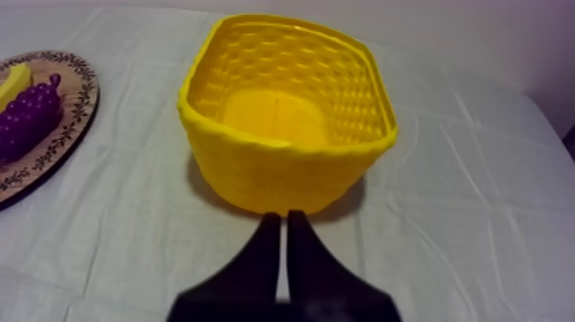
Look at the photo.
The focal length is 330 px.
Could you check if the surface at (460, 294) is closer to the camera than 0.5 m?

Yes.

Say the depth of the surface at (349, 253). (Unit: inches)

11.7 in.

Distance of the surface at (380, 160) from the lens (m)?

0.393 m.

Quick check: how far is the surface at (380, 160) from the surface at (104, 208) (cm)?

30.8 cm.

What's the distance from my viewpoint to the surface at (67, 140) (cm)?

29.8 cm.

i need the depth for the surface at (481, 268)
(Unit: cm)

31.3 cm.

